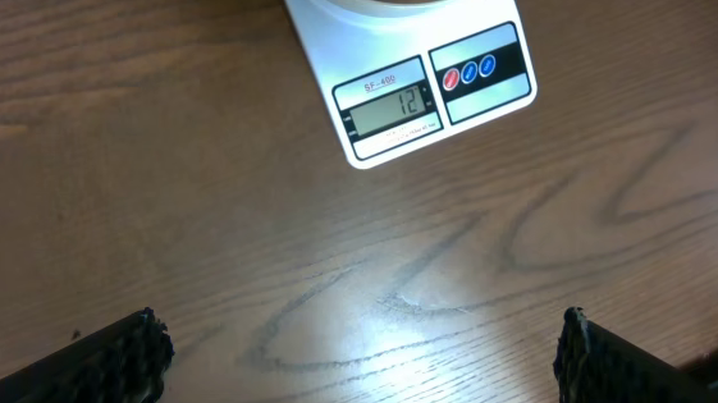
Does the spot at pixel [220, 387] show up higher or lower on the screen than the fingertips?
Lower
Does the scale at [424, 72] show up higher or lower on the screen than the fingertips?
Higher
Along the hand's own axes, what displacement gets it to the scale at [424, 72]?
4.0 centimetres right, then 2.1 centimetres up, then 22.9 centimetres forward
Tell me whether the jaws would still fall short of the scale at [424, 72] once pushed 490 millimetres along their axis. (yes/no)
No
